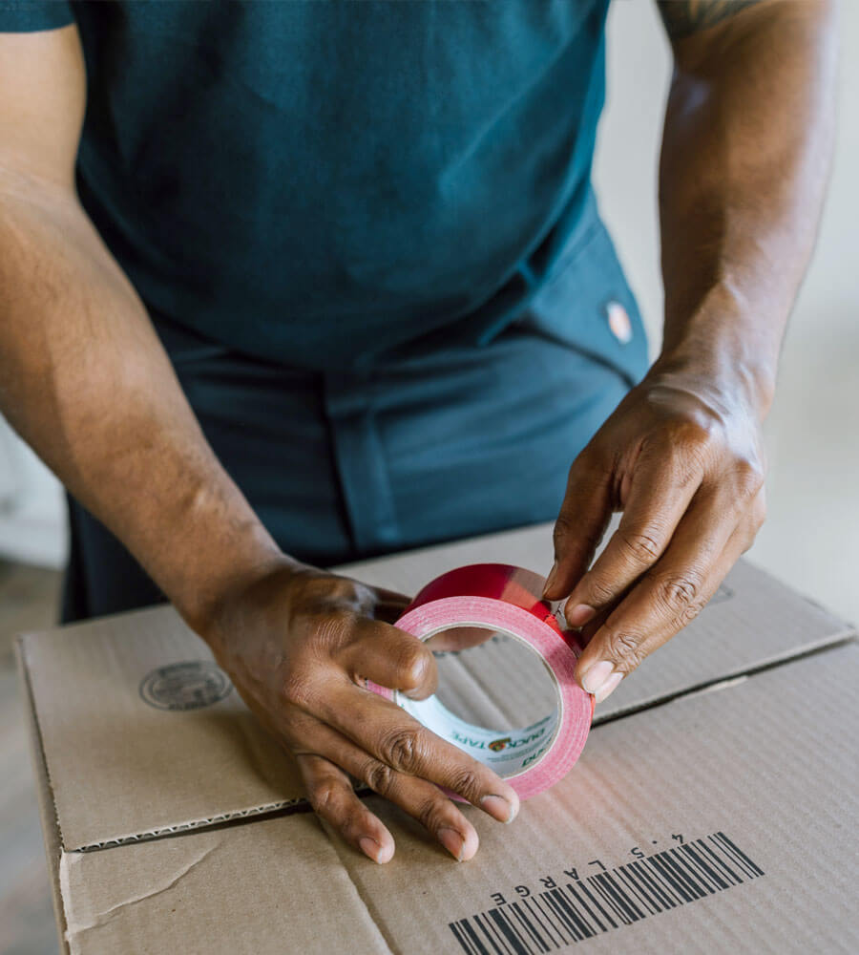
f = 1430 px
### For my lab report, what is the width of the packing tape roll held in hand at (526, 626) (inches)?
~4.6 in.

